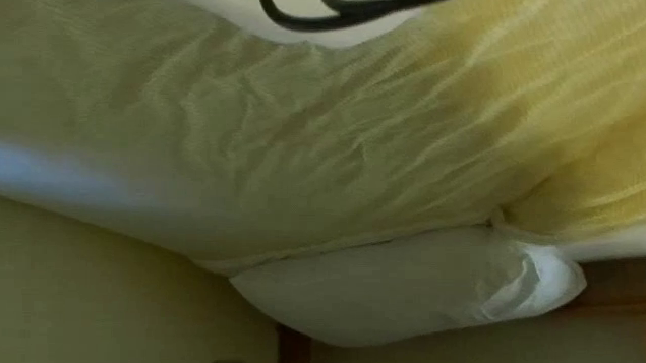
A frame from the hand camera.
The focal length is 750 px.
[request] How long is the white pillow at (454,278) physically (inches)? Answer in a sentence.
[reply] The maximum extent of the white pillow at (454,278) is roughly 25.1 inches.
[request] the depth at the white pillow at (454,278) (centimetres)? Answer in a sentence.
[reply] The camera sees the white pillow at (454,278) at a depth of 136.5 centimetres.
